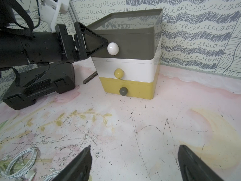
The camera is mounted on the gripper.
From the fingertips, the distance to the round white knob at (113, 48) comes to 22.6 cm.
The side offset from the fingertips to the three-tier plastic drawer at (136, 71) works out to 0.5 cm right.
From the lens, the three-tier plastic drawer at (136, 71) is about 30.6 cm away.
